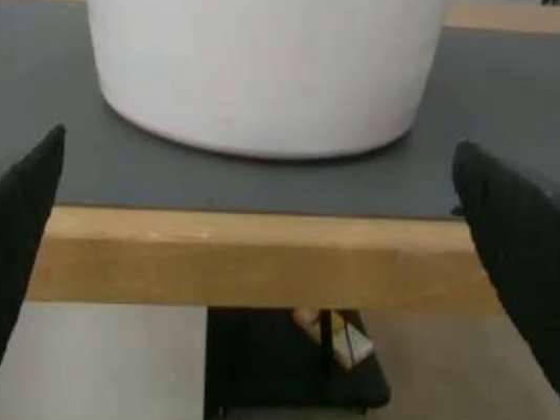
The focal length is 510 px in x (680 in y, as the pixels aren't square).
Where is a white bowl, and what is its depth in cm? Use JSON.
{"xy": [271, 3], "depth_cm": 21.5}
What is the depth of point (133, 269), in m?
0.193
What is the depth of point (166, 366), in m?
1.048
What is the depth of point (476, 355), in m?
1.455
